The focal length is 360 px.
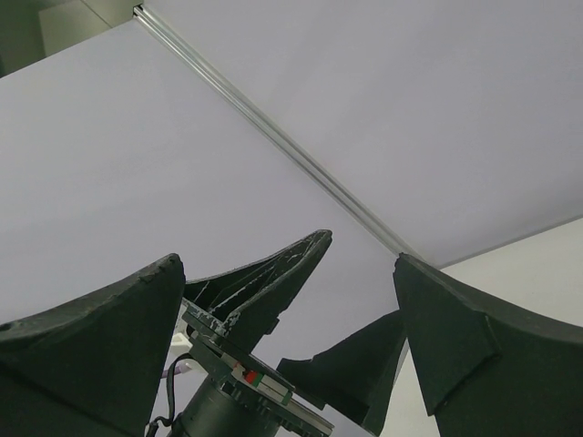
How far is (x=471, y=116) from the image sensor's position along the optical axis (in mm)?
601

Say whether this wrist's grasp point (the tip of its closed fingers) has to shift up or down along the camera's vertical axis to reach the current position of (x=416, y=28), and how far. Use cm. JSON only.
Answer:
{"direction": "up", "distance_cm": 32.4}

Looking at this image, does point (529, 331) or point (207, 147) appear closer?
point (529, 331)

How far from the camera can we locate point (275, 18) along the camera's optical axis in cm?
67.8

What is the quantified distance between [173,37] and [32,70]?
30.3 cm

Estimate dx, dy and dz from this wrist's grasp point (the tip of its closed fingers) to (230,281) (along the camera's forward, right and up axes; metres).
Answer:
(0.071, -0.037, -0.020)

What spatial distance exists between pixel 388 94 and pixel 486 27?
0.186 m

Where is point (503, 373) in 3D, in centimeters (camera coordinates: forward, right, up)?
(7.4, 4.4, -3.2)

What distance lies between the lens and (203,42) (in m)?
0.812

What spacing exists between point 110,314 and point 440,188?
2.409 feet

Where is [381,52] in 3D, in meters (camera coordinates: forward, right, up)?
(0.614, 0.154, 0.294)

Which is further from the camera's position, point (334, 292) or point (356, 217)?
point (356, 217)

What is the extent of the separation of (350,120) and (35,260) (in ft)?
2.050

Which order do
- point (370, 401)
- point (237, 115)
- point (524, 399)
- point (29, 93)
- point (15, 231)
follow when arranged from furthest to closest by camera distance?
1. point (237, 115)
2. point (29, 93)
3. point (15, 231)
4. point (370, 401)
5. point (524, 399)

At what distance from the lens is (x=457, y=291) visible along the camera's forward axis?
101 mm

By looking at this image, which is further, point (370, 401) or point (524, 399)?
point (370, 401)

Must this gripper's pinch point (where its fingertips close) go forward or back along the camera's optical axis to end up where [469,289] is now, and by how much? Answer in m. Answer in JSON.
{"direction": "back", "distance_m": 0.045}

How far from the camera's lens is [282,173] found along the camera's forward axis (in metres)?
0.841

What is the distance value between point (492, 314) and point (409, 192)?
2.392ft

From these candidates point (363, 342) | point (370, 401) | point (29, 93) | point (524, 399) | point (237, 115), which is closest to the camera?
point (524, 399)

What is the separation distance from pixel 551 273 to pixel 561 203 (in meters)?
0.148

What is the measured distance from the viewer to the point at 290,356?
0.676 meters

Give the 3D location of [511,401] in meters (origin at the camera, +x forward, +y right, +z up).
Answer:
(0.071, 0.044, -0.037)

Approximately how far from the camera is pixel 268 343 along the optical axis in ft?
2.192

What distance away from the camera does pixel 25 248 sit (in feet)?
1.855

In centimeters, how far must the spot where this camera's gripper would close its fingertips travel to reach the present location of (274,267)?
5.9

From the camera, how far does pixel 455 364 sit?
95 mm
